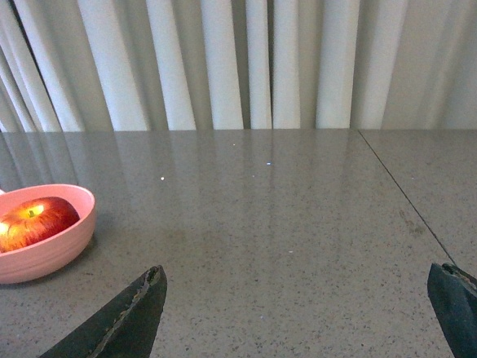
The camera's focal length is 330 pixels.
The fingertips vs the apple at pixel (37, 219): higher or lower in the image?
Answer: In the image, the fingertips appear lower than the apple at pixel (37, 219).
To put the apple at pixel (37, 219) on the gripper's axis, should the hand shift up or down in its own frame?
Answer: The gripper should go down.
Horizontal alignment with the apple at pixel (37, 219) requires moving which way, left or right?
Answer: The answer is left.
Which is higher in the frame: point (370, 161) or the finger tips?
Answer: Point (370, 161) is higher in the frame.
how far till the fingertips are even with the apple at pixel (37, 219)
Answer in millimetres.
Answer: 186 millimetres.
